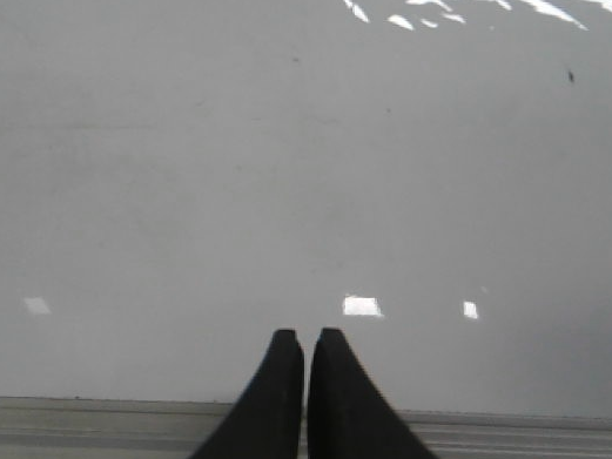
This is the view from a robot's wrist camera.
* **the spot at (398, 303) distance to camera (inches):** 6.3
* **the spot at (253, 310) z-depth (inches):** 6.2
* **distance between the spot at (271, 157) and the spot at (206, 371) (inches):** 2.4
